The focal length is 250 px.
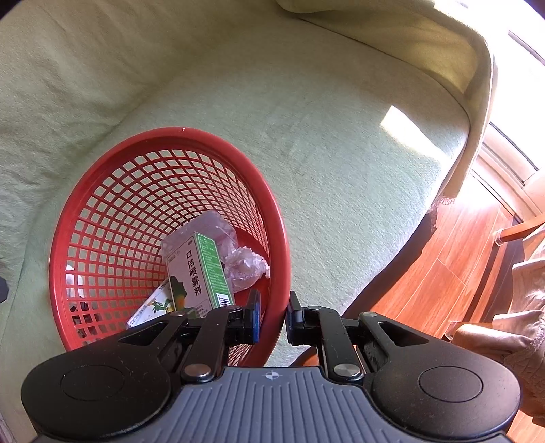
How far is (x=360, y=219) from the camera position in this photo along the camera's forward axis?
340 millimetres

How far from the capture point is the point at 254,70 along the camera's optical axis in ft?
1.37

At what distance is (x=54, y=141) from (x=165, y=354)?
0.50 m

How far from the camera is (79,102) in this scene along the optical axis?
33.5 centimetres

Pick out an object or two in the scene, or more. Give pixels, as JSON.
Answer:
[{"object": "flat printed packet", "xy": [153, 306]}, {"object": "red mesh basket", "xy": [170, 133]}]

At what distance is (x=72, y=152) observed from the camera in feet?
1.28

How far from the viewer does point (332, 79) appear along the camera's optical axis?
0.39 meters

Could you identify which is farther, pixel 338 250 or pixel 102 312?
pixel 338 250

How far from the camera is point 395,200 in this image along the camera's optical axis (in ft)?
1.13

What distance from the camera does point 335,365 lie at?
5.9 cm

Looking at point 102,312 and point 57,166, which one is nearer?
point 102,312

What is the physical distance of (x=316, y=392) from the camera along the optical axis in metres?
0.05

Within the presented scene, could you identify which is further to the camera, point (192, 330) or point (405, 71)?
point (405, 71)

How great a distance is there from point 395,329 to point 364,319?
1.2 cm

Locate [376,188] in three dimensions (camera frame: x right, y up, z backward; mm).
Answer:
(162, 72, -346)

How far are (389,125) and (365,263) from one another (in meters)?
0.23

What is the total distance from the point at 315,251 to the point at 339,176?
115 millimetres

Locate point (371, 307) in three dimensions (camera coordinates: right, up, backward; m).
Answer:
(0.306, -0.199, -0.684)
